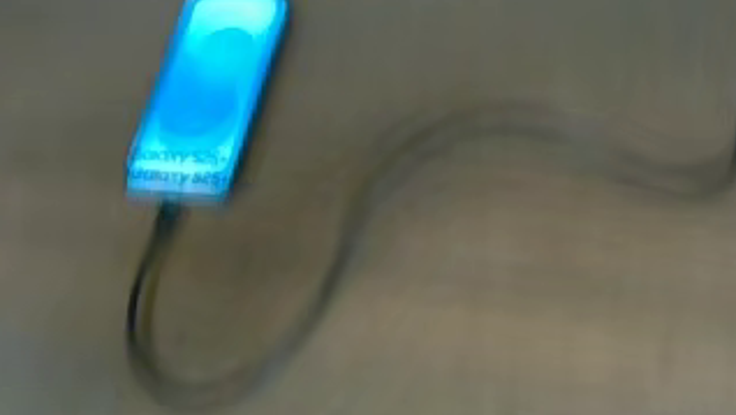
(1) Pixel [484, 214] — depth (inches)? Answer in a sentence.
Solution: I'd estimate 16.9 in.
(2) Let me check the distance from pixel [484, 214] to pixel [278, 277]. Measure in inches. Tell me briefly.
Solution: Roughly 4.9 in in a straight line.
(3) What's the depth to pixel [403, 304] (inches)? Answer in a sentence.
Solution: That's 16.4 in.
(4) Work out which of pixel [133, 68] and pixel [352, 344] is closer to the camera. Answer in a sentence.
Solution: I'd say pixel [352, 344].
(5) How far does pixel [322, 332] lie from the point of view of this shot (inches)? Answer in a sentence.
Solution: The camera is 16.5 in from pixel [322, 332].
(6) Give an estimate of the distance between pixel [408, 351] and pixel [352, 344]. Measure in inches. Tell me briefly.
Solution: 1.2 in
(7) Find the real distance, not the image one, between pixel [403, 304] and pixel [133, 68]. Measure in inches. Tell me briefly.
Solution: About 10.9 in apart.
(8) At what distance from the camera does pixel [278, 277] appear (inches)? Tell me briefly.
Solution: Depth: 17.4 in.
